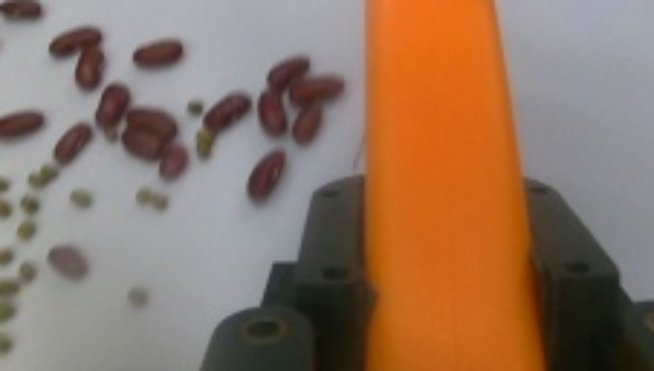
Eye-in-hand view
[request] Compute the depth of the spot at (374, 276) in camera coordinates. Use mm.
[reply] About 81 mm.
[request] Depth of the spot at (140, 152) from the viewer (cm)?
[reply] About 19.1 cm.
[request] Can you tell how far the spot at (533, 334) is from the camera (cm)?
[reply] About 7.5 cm.
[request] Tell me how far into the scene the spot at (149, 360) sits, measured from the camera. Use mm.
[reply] About 162 mm.
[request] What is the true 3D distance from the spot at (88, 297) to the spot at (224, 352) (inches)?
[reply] About 4.6 in.
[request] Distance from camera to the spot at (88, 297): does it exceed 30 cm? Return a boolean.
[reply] False
